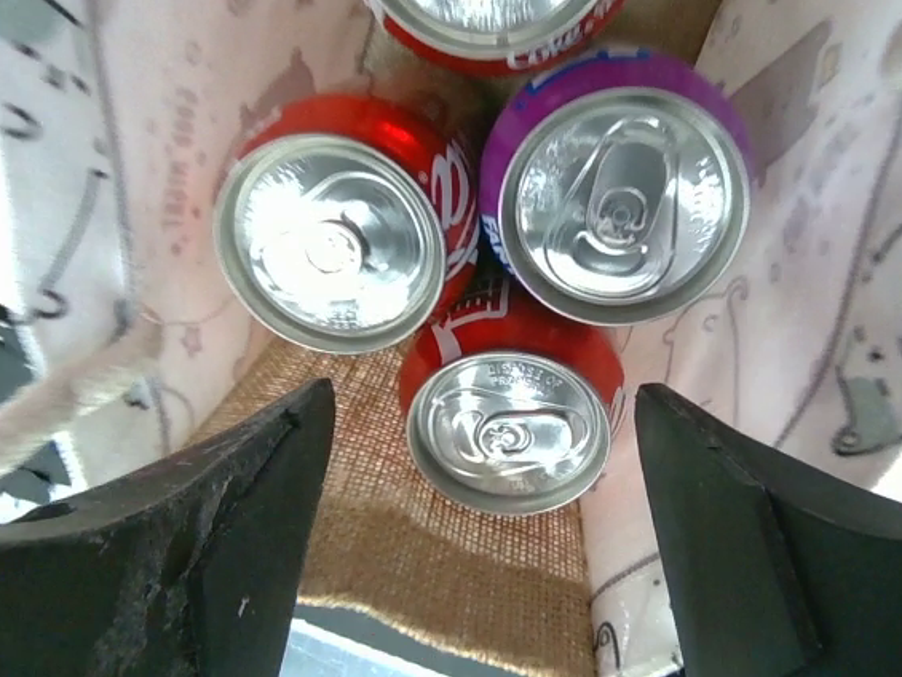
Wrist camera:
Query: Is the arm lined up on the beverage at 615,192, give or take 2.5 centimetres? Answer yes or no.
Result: No.
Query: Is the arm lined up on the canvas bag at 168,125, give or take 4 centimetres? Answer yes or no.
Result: No.
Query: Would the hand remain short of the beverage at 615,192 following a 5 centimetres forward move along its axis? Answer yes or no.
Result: No.
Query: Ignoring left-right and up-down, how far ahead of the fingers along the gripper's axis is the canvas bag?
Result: Approx. 3.9 centimetres.
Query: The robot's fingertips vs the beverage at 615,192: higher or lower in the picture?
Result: Lower.
